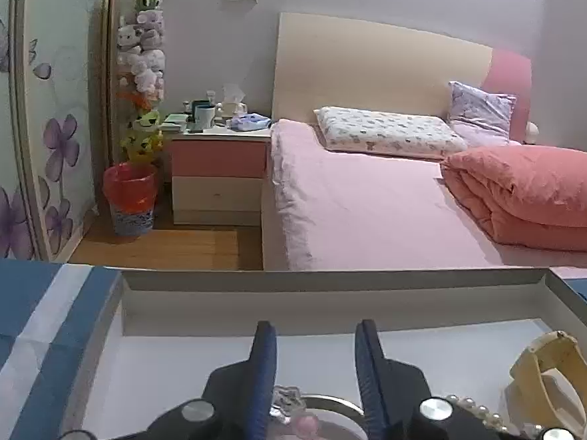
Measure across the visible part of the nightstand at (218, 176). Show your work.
True size ≈ 45.9 cm
Opposite edges: (217, 224), (220, 126)
Apparent size = √((220 - 217)² + (224 - 126)²) = 98 px
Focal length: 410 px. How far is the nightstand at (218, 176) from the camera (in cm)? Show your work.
Distance from the camera = focal length × true size / apparent size = 410 × 45.9 / 98 = 192.0 cm
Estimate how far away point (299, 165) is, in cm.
147.7
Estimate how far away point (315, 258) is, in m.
0.942
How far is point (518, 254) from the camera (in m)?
1.076
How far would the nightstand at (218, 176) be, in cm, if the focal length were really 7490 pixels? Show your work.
Distance from the camera = focal length × true size / apparent size = 7490 × 45.9 / 98 = 3508.1 cm
